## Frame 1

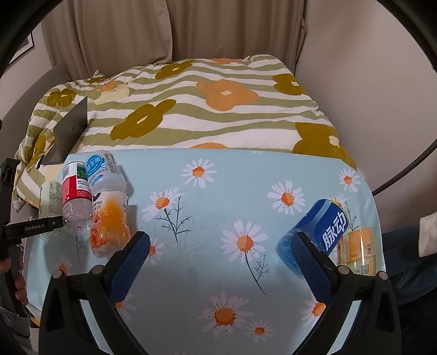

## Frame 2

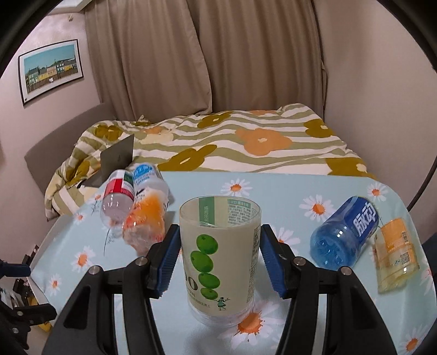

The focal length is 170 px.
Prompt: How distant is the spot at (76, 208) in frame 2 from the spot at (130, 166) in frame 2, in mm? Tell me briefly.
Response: Around 422 millimetres, point to point.

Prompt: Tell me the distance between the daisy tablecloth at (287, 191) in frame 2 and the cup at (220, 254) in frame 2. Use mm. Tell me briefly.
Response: approx 217 millimetres

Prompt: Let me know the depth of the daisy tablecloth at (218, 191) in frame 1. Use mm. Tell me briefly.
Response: Roughly 252 millimetres.

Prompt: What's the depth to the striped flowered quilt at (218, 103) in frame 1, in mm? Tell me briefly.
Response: Around 664 millimetres.

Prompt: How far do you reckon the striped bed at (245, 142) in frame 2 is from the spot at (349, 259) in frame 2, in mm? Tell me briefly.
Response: It's about 741 millimetres.

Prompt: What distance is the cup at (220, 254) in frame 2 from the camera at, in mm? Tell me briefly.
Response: Approximately 92 millimetres.

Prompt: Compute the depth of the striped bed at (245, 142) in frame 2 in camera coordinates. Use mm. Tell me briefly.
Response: Maybe 803 millimetres.

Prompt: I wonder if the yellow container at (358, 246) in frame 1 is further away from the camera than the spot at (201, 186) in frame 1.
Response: no

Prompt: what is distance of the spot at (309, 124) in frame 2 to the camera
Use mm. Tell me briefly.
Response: About 882 millimetres.

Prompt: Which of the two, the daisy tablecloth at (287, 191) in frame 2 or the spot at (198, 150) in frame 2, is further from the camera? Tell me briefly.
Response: The spot at (198, 150) in frame 2 is farther.

